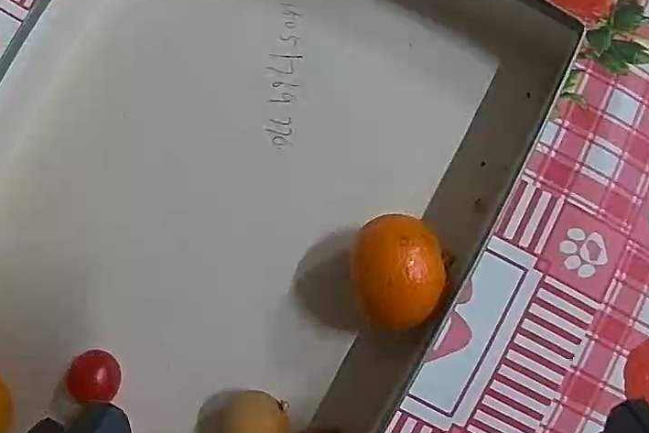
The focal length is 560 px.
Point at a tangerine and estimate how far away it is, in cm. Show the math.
Location: (396, 263)
Edge pixels: (385, 215), (410, 328)
Size in the image = √((410 − 385)² + (328 − 215)²) = 116 px
Actual size ≈ 3.7 cm
Depth = focal length × actual size / size in the image = 560 × 3.7 / 116 = 17.9 cm
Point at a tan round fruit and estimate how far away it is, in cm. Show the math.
Location: (254, 420)
Edge pixels: (221, 427), (290, 427)
Size in the image = 290 − 221 = 69 px
Actual size ≈ 2.4 cm
Depth = focal length × actual size / size in the image = 560 × 2.4 / 69 = 19.5 cm
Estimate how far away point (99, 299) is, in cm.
21.9
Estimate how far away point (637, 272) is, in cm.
20.5
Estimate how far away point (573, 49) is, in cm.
18.2
